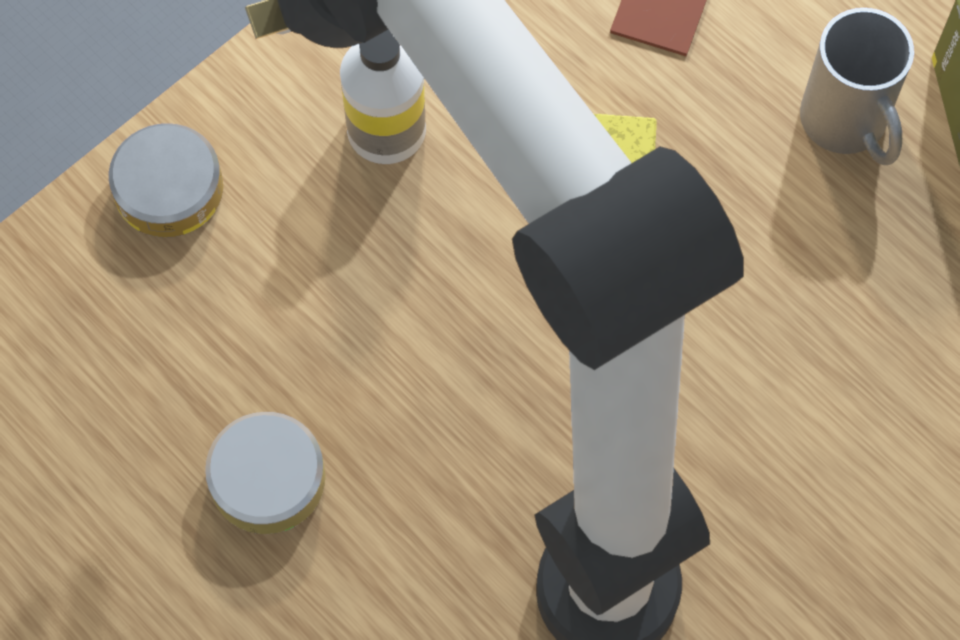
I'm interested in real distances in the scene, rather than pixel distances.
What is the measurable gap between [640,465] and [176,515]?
0.46 metres

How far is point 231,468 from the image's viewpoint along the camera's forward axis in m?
1.49

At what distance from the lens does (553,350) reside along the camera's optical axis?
5.124 ft

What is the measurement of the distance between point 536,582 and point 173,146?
436 mm

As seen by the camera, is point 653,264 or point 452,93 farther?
point 452,93

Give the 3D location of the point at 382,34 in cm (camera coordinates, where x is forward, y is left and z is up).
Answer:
(151.3, 7.1, 20.9)

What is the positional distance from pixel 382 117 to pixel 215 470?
292mm

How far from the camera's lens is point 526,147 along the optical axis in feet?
3.40

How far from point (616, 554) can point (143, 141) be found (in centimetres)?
53.1

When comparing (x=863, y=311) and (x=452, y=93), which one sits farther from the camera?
(x=863, y=311)

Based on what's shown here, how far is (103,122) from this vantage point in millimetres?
2493

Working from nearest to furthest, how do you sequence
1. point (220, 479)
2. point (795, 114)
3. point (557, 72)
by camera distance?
point (557, 72) → point (220, 479) → point (795, 114)

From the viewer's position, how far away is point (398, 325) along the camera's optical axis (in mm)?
1569

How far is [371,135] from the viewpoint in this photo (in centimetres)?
157.8

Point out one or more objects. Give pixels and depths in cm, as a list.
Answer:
- bottle [383, 100]: 153.2 cm

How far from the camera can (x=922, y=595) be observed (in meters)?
1.49

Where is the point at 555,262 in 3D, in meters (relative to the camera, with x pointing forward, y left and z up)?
(0.975, -0.036, 0.027)

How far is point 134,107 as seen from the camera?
250.1cm
